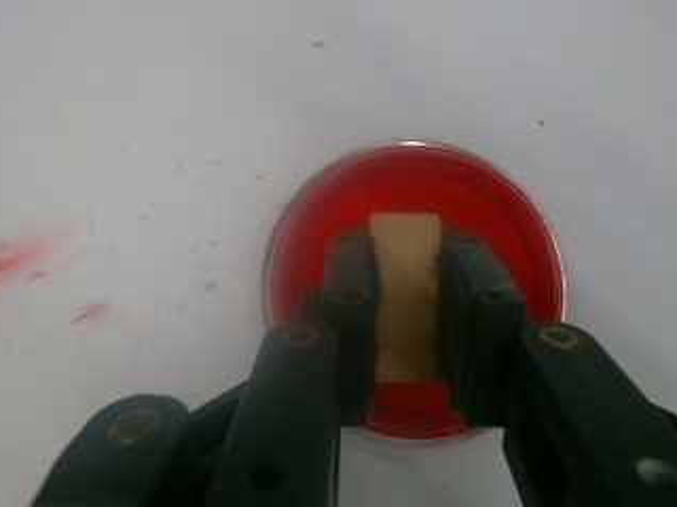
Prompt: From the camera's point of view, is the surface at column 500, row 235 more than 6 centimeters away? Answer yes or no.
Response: yes

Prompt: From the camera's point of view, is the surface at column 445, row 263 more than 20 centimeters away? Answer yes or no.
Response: no

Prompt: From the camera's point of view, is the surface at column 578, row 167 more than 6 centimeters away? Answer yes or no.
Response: yes

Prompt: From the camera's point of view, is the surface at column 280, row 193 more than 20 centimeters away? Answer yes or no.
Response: no

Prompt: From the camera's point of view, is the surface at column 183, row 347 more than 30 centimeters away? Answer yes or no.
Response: no

